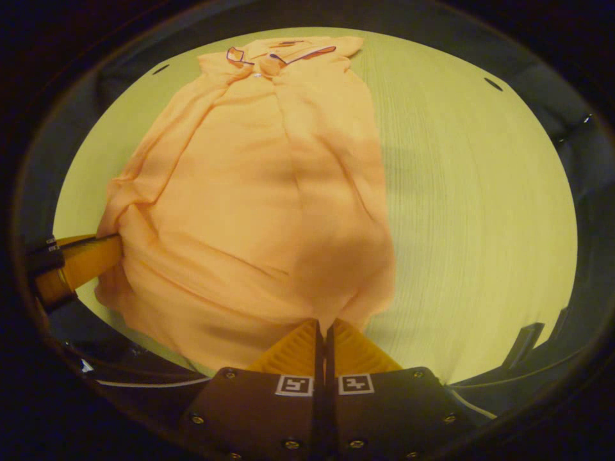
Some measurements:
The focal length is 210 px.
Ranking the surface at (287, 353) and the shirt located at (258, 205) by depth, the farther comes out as the shirt located at (258, 205).
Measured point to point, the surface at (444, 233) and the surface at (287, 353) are 143 millimeters apart.
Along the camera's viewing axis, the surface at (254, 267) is 135 millimeters out.
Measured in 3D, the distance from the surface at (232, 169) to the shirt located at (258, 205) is 43 millimeters.
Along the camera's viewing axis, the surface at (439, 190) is 138 millimeters out.
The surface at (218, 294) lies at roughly 132 millimeters from the camera.
